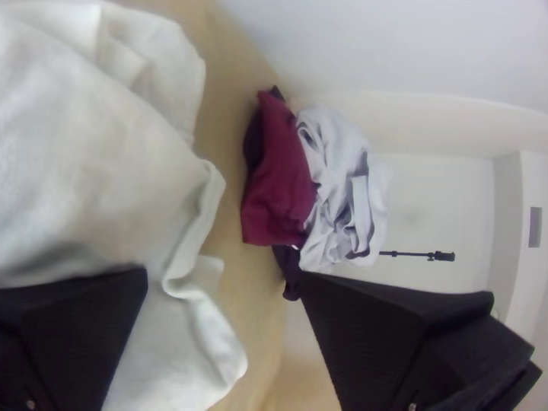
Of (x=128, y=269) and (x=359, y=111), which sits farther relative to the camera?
(x=359, y=111)

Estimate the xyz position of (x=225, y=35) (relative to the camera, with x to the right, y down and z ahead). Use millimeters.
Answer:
(-44, -189, 244)

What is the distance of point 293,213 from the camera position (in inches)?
12.52

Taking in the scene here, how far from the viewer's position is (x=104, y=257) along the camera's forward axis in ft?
0.254

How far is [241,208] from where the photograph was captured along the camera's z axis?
284 mm

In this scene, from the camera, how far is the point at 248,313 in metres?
0.321

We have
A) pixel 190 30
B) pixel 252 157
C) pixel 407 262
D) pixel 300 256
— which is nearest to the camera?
pixel 190 30

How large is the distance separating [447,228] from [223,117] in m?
1.755

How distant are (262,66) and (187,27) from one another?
185 mm

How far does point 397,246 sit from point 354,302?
1718 mm

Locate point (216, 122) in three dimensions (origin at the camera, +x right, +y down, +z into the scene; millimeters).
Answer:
(-52, -79, 233)

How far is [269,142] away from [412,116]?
88.5 cm

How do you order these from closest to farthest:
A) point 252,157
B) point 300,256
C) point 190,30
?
point 190,30 → point 252,157 → point 300,256

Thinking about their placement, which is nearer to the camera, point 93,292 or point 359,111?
point 93,292

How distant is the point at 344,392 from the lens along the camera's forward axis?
71 millimetres

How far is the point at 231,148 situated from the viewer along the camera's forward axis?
26.4cm

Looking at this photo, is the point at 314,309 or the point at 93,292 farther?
the point at 314,309

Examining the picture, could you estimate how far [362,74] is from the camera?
2.073ft

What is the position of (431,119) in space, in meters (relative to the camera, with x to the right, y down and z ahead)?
(0.663, -0.340, 0.894)

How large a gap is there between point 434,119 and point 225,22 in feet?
3.191

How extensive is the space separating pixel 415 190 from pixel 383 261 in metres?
0.509

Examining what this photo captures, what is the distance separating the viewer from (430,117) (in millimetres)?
879

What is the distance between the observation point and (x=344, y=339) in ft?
0.253
